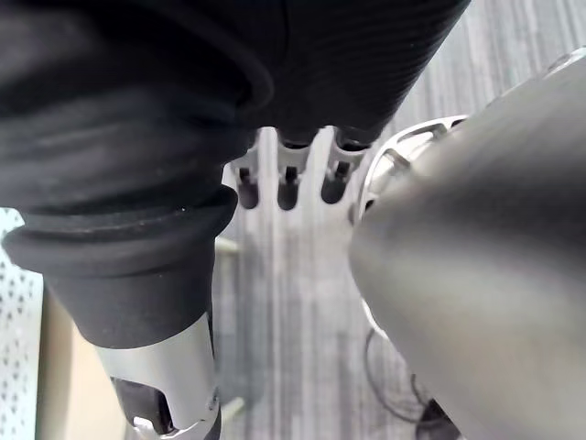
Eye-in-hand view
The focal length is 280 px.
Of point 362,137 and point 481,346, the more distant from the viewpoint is point 362,137.
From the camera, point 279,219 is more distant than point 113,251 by 23.3 inches.
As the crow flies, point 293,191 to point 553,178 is 4.6 inches.
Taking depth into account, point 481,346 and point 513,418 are 0.7 inches apart.
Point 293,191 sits 6.5 inches from the camera.
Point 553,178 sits 2.4 inches from the camera.
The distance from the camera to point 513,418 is 2.6 inches.
